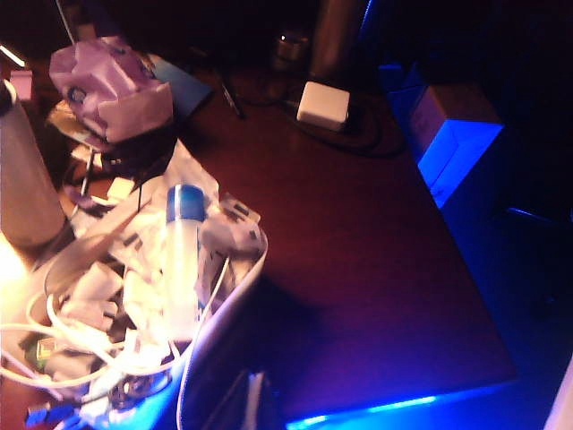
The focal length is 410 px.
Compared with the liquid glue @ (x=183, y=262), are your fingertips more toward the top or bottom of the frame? bottom
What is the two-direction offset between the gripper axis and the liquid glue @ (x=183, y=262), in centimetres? 9.9 to the left / 15.0 down
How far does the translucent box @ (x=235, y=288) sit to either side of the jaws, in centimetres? 5.1 to the left
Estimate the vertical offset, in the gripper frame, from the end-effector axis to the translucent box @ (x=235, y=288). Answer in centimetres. 17.6 down
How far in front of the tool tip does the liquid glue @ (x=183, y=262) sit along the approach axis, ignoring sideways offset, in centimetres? 25.6
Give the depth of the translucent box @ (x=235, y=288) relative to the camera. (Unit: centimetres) 39.7
